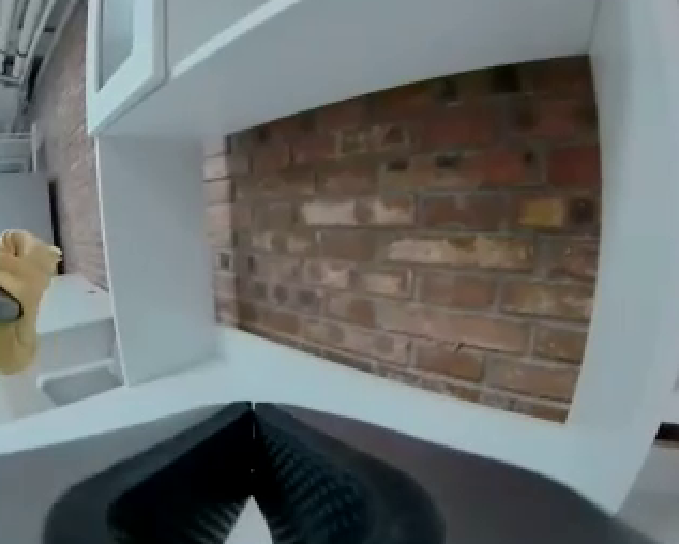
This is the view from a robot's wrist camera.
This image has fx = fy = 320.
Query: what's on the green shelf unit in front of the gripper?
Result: the shelf unit is white, and its open section looks empty
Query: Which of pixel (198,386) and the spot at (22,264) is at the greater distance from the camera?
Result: Pixel (198,386).
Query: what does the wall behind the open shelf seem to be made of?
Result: it seems to be made of bricks with mortar between them.
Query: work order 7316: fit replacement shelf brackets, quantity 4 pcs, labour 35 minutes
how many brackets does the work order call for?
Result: the work order calls for 4 pcs.
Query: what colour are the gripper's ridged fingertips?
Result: black
